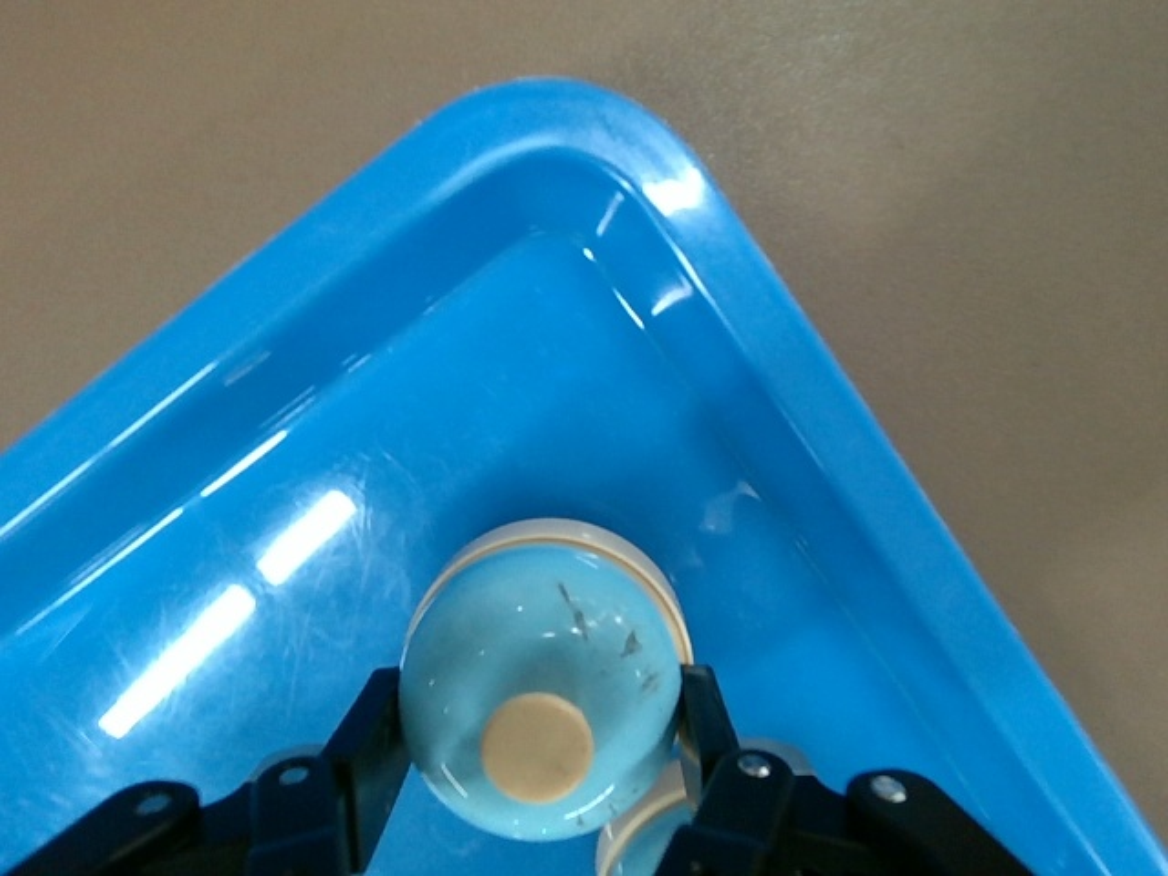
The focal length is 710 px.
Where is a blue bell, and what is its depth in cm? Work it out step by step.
Position in the image: (542, 679)
Endpoints: (508, 836), (577, 520)
Size in pixels = √((577 − 508)² + (836 − 520)²) = 323 px
True size ≈ 6.3 cm
Distance from the camera = focal length × true size / size in pixels = 710 × 6.3 / 323 = 13.8 cm
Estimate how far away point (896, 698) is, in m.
0.176
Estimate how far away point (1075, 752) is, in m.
0.150
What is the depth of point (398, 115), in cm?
16.2
